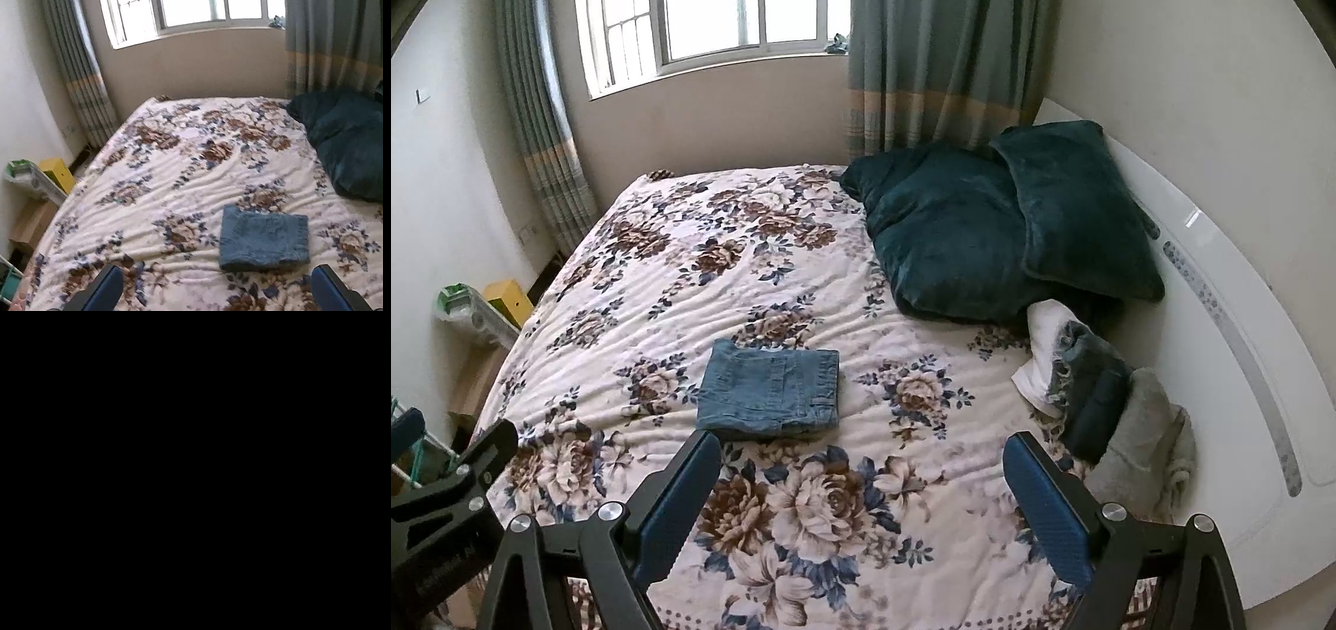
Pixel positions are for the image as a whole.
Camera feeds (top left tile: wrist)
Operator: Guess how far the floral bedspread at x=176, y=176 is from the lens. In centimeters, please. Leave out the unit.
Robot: 98.8
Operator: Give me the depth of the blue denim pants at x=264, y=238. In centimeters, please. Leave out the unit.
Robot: 64.3
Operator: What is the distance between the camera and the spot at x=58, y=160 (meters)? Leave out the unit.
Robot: 1.645
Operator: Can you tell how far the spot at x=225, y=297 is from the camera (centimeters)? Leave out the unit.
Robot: 53.4
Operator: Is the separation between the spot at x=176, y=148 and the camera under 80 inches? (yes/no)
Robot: Yes
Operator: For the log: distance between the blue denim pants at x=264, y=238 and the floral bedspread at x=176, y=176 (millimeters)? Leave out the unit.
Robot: 477
